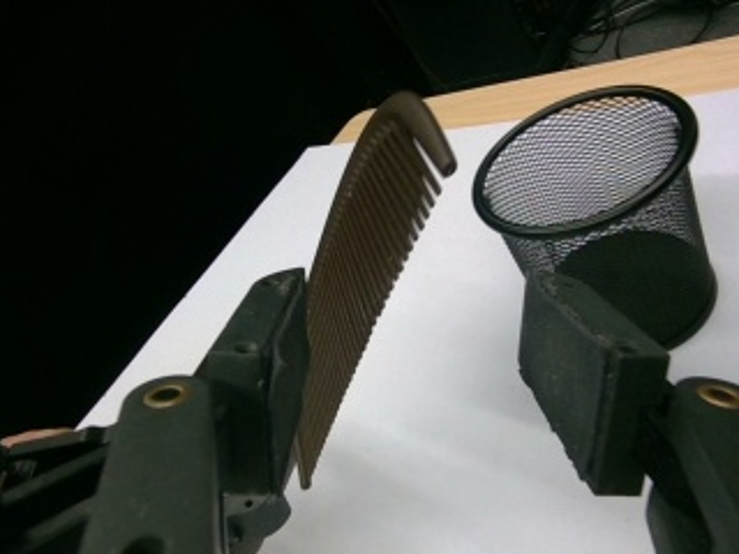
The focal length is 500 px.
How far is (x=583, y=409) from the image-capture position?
75mm

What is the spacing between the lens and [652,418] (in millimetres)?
66

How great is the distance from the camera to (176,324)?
516mm

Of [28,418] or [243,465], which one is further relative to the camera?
[28,418]

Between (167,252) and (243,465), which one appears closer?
(243,465)

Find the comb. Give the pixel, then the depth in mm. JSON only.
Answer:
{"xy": [363, 255], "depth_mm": 125}

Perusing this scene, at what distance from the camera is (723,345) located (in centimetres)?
22.3

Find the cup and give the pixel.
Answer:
(601,197)

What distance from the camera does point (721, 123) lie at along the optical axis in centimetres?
30.4

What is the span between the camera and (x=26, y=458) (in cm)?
20.7

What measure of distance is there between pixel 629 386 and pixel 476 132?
0.413 meters

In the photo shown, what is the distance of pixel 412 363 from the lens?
316mm

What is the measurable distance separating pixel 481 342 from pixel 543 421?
0.208 ft

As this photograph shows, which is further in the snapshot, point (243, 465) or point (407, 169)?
point (407, 169)

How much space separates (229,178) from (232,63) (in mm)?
303

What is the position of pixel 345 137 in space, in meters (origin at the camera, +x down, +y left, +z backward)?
(-0.181, 0.031, -0.649)

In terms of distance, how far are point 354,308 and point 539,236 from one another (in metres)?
0.095

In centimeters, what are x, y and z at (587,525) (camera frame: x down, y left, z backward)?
(10.3, -9.1, -20.7)

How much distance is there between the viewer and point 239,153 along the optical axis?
138.2 cm
